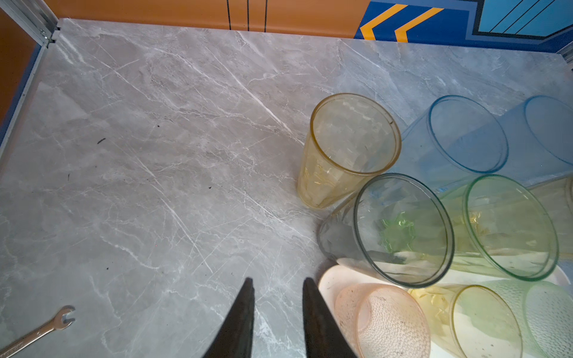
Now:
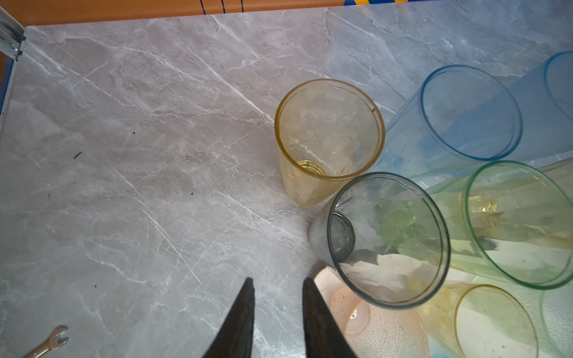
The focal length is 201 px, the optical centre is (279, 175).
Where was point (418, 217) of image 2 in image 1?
[424, 217]
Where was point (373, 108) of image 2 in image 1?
[391, 121]
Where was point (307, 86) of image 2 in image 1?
[336, 98]
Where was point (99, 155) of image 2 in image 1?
[122, 143]
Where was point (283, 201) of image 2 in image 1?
[295, 202]
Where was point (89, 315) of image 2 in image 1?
[98, 297]
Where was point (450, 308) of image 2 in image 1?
[447, 305]
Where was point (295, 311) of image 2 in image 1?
[301, 306]
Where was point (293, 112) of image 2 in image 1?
[322, 118]
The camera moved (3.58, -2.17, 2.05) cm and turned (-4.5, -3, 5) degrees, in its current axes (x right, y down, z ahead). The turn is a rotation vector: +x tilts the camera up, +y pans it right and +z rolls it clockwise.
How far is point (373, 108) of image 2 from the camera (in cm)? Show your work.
Match in image 1: (391, 121)
Lens distortion: small
Without the rotation = (391, 121) rotated by (4.5, 3, -5) degrees = (402, 91)
Disparity in x = 402 - 373 = 29 px
Pixels from centre = 402 - 279 = 123 px
Depth = (focal length × move right - pixels from centre × move ahead) / disparity = (201 × 3.58 - 123 × 2.05) / 29 = (719.58 - 252.15) / 29 = 467.43 / 29 = 16.1 cm
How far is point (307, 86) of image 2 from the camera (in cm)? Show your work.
Match in image 1: (336, 98)
Lens distortion: small, but non-square pixels can throw off triangulation
Estimated depth ≈ 16.6 cm
